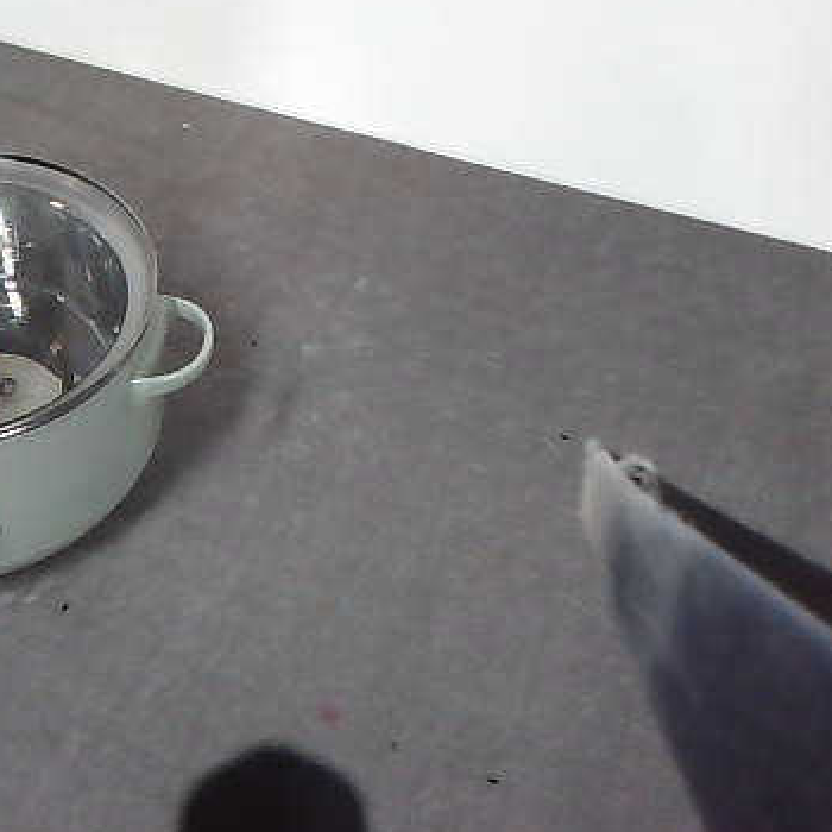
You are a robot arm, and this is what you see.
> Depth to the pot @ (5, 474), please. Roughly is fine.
54 cm
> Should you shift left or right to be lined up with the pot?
Left
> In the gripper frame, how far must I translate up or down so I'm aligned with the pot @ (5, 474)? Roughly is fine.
22 cm down
